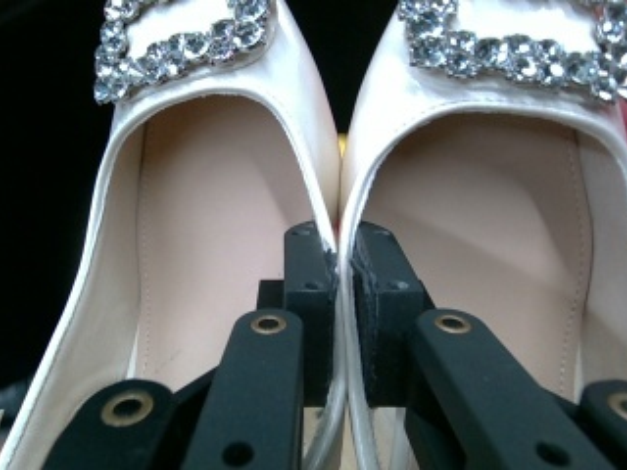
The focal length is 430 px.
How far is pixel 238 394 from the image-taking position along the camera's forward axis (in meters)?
0.06

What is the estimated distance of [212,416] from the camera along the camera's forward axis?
0.175 ft

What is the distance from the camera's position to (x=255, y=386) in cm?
5.9

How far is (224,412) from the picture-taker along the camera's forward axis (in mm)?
54

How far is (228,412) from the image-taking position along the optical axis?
0.178ft

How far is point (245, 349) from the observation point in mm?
66

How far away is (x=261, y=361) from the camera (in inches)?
2.49

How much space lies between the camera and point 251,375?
6.1cm
